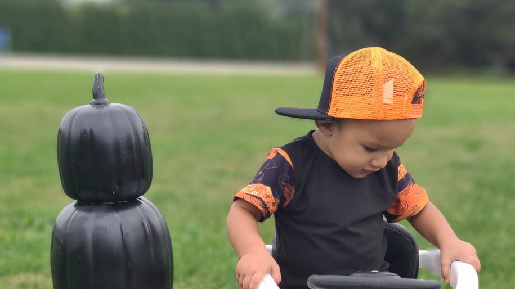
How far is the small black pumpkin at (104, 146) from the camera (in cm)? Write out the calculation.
Endpoints: (99, 73), (99, 203)
Actual span ≈ 39.7 cm
Span in pixels = 203 - 73 = 130 px
Focal length ≈ 760 px
Distance from the camera = focal length · actual span / span in pixels = 760 · 39.7 / 130 = 232.1 cm
